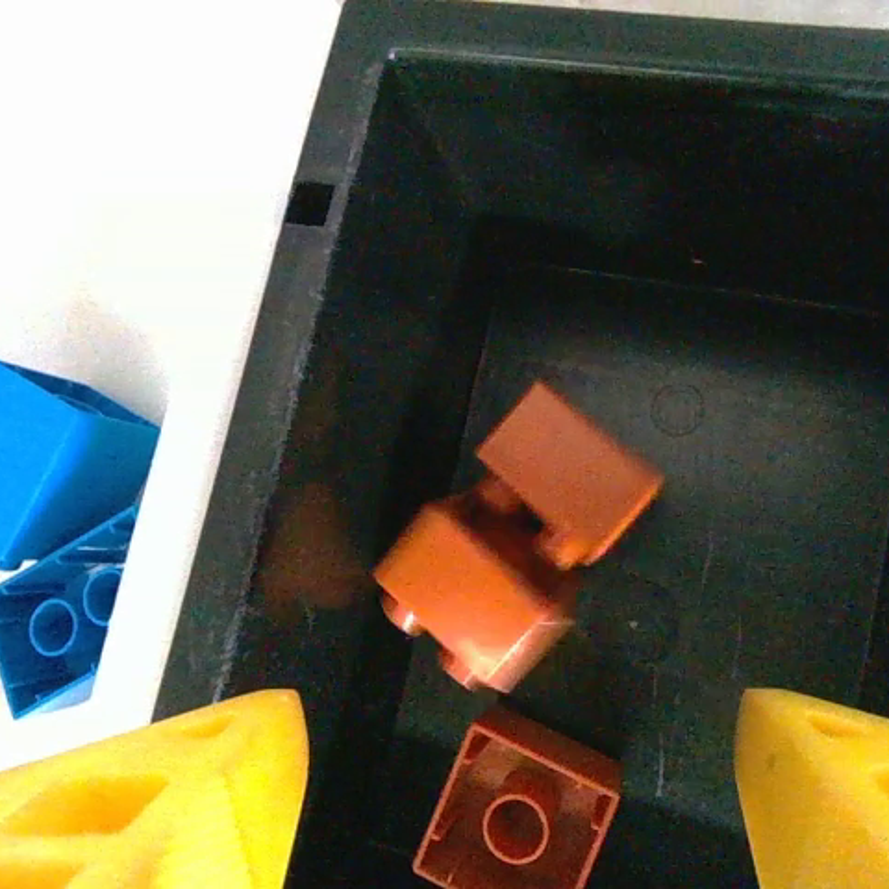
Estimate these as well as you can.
Of the black bin at 423,223 and the white bin at 108,184, the one with less distance to the fingertips is the black bin.
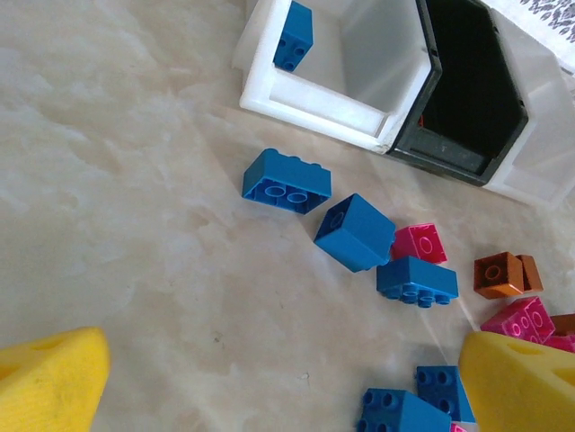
Of the pink brick at 418,244 and the loose orange brick at 499,274, the one with less distance to the fingertips is the pink brick.
